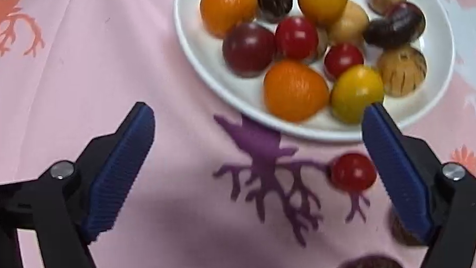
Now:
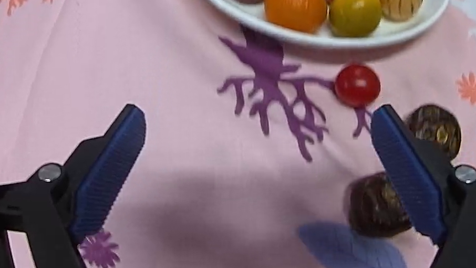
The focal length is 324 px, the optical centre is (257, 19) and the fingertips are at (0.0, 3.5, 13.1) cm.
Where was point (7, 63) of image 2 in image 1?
out of view
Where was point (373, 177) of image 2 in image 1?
[363, 261]
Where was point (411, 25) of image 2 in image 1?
[411, 106]
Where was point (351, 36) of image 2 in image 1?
[351, 123]
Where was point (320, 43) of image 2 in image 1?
[321, 136]
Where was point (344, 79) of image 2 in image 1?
[341, 167]
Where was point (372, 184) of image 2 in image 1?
out of view
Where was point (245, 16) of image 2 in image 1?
[243, 104]
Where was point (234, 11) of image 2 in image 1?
[230, 98]
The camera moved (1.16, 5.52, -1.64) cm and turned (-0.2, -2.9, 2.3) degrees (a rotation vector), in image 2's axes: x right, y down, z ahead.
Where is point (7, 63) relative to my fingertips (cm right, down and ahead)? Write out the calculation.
In image 1: out of view, so can't triangulate
Depth by eye: about 20.8 cm
Right of the camera: about -20.8 cm
Down from the camera: about 3.7 cm
From the fingertips = (right, down, depth) - fingertips = (-20.8, 3.7, 20.8) - (0.0, 3.5, 13.1) = (-20.8, 0.2, 7.7) cm
Is that point where the fingertips would close? no
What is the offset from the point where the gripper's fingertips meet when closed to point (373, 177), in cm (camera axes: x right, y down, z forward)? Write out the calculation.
In image 1: (363, 261)
Lens distortion: too large to triangulate
Depth by eye: about 16.1 cm
Right of the camera: about 6.7 cm
Down from the camera: about 9.1 cm
From the fingertips = (right, down, depth) - fingertips = (6.7, 9.1, 16.1) - (0.0, 3.5, 13.1) = (6.7, 5.6, 3.0) cm
Is that point where the fingertips would close? no
